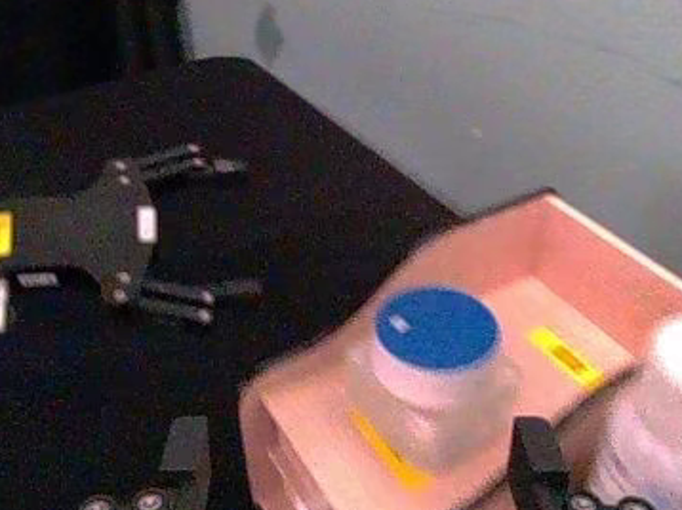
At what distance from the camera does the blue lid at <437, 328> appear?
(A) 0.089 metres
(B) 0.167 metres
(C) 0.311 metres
C
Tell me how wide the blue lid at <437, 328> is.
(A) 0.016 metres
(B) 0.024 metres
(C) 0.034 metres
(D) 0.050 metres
D
